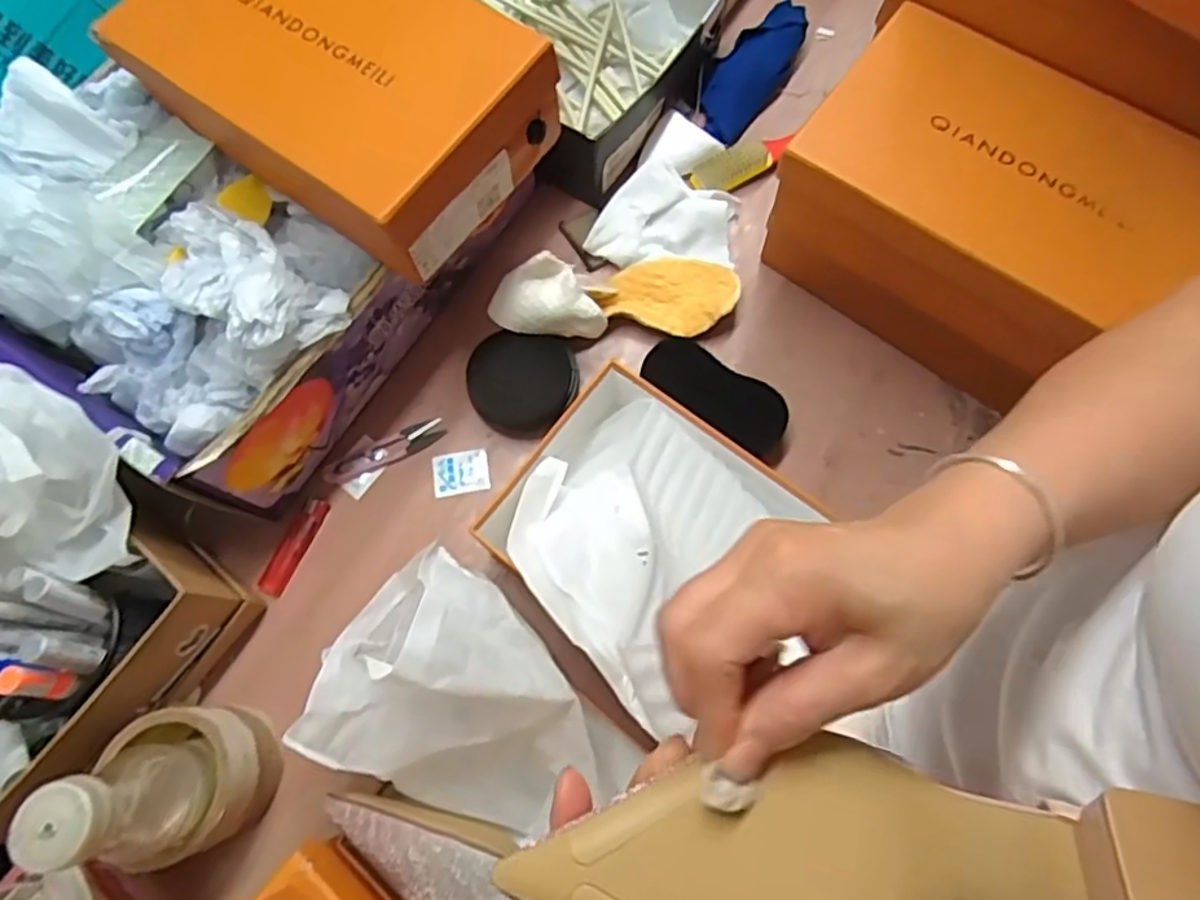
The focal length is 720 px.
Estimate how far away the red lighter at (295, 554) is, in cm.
58.8
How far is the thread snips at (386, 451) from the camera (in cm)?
61.7
